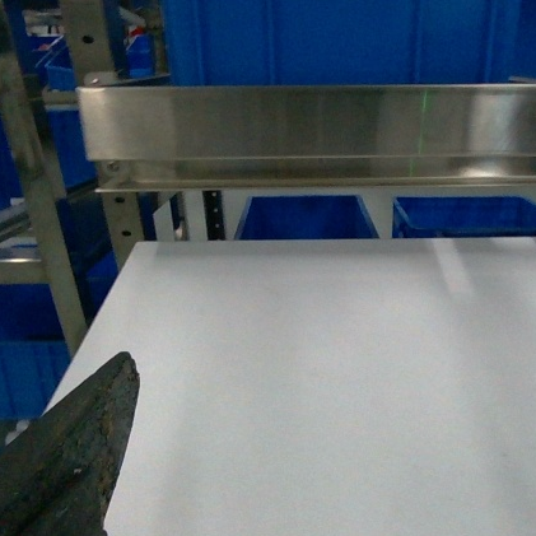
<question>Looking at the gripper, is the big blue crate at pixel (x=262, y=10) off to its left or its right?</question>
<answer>From what I can see, left.</answer>
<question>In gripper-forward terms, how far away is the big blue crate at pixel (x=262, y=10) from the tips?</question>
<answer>About 44.2 cm, forward only.</answer>
